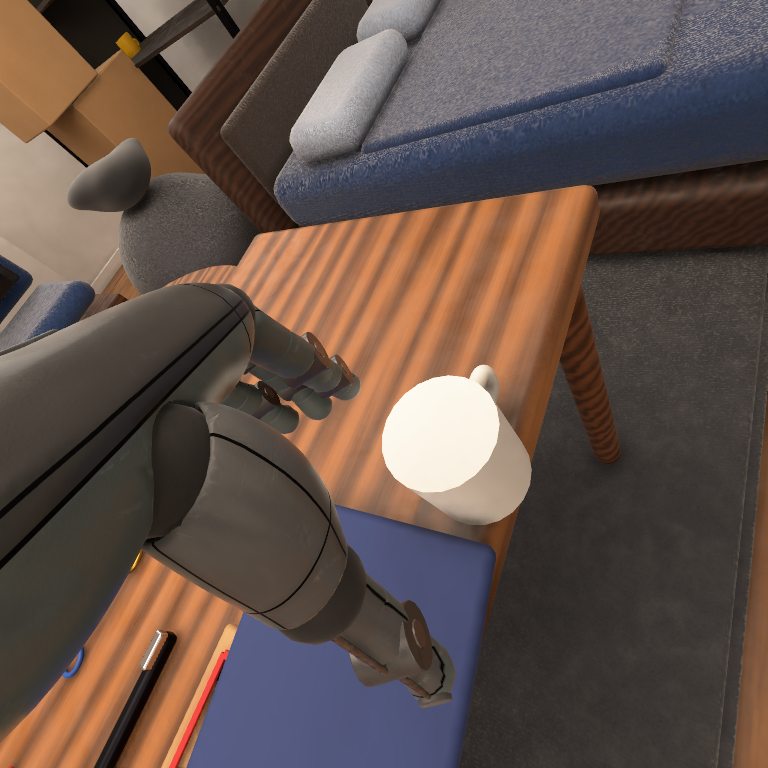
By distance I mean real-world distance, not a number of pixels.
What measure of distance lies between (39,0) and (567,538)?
3667mm

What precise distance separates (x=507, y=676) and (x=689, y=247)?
3.756 feet

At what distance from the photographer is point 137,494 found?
0.231 feet

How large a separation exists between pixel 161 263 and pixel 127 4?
7.660 feet

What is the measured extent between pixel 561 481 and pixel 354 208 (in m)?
1.129

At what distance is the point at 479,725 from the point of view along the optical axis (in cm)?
91.3

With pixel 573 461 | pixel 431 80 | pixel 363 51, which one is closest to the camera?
pixel 573 461

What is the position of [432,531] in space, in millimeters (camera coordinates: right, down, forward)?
(38, 115, 342)

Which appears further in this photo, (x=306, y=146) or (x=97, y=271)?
(x=97, y=271)

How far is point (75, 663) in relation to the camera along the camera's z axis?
19.94 inches

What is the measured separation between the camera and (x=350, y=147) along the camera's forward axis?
1416 millimetres

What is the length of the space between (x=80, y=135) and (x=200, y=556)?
315.1cm

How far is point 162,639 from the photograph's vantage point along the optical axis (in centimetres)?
43.5

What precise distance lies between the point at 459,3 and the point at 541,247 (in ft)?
5.409

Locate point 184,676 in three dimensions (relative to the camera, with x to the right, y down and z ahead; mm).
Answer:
(-193, 283, 425)

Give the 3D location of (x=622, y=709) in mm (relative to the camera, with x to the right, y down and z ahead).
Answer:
(445, 607, 818)

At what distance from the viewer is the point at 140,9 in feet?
9.584

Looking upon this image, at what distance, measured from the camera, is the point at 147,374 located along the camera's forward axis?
83 mm

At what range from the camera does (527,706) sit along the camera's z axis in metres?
0.889

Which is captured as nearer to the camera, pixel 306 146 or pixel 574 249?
pixel 574 249

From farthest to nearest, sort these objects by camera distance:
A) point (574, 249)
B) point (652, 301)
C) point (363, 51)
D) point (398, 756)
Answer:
point (363, 51) → point (652, 301) → point (574, 249) → point (398, 756)

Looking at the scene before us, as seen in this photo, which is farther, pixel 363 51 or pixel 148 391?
pixel 363 51

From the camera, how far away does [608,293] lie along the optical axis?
1.251 m
